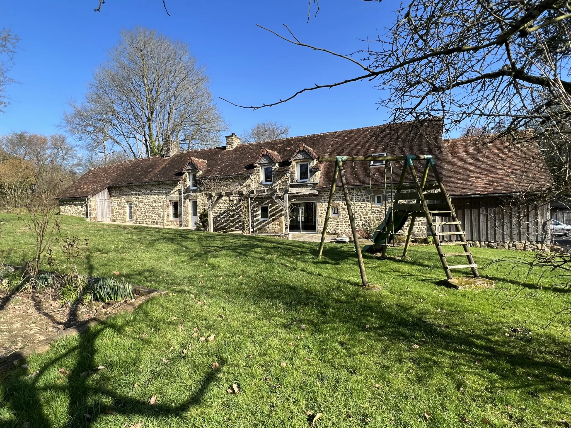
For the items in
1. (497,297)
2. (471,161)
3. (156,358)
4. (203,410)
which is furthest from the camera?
(471,161)

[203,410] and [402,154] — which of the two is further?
[402,154]

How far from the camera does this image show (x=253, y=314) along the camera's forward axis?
430 centimetres

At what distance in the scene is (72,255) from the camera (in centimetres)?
555

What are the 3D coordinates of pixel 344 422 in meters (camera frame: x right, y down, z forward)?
(0.47, 1.66, 2.28)

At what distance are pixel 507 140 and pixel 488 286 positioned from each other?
3076 millimetres

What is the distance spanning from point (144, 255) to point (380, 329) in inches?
267

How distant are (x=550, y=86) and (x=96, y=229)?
16.9m

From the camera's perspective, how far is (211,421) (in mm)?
2289

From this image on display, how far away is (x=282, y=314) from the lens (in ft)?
14.1

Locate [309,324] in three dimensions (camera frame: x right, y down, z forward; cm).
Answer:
(33, 154, 396)

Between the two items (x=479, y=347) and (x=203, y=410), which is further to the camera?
(x=479, y=347)

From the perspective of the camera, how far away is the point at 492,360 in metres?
3.07

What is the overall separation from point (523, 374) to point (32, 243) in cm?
1280

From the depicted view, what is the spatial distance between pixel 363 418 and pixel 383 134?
45.3ft

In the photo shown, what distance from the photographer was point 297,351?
328 centimetres

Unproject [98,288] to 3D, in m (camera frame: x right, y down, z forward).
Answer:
(-2.97, 1.18, 4.52)

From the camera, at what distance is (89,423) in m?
2.21

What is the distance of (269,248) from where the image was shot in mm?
9977

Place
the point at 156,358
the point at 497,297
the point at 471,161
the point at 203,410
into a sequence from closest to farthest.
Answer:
the point at 203,410 → the point at 156,358 → the point at 497,297 → the point at 471,161

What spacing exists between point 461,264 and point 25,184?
2759 centimetres

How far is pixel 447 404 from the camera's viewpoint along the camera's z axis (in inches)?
96.5

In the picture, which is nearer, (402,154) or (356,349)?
(356,349)
